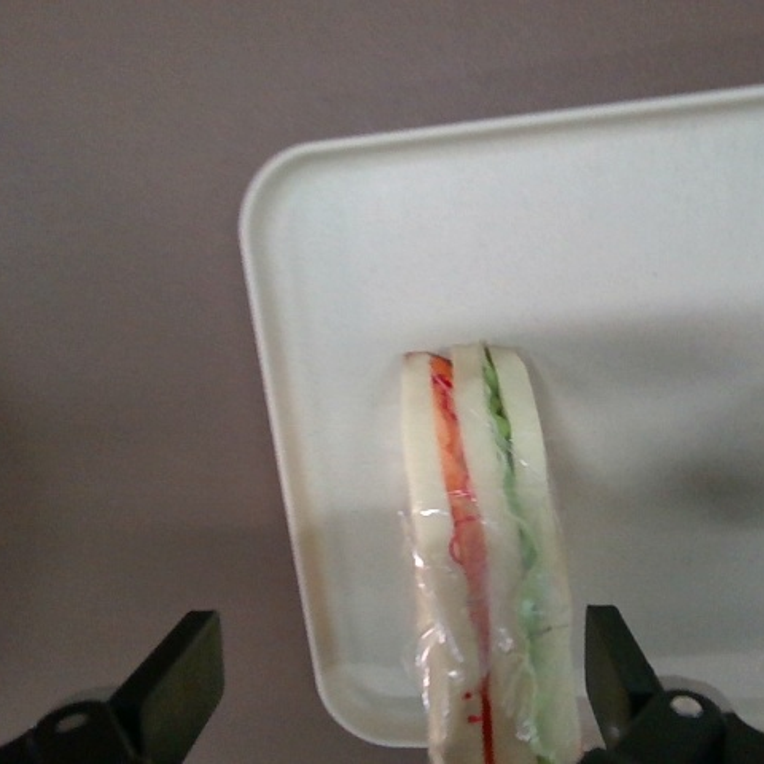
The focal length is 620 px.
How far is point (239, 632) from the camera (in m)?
0.30
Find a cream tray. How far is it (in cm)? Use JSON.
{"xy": [696, 239], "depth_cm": 22.4}
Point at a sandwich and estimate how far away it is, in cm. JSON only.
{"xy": [489, 557], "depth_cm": 18.2}
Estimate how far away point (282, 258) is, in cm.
24.7
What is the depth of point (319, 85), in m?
0.23
